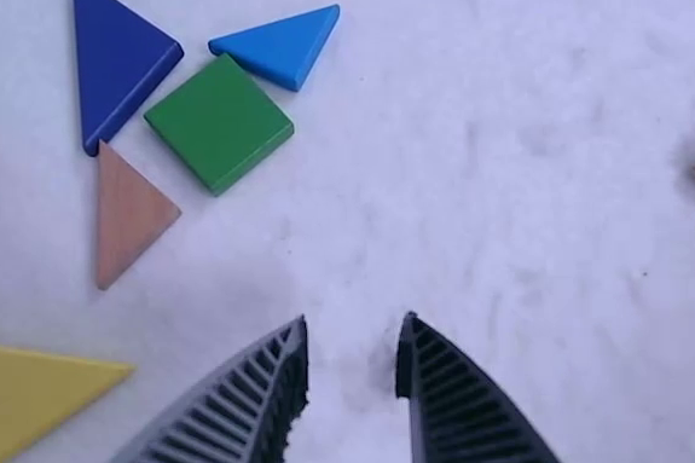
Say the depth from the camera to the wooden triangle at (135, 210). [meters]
~0.178 metres
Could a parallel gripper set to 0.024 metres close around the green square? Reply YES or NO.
NO
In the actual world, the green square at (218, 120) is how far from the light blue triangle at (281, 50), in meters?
~0.034 metres
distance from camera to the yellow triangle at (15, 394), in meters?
~0.164 metres
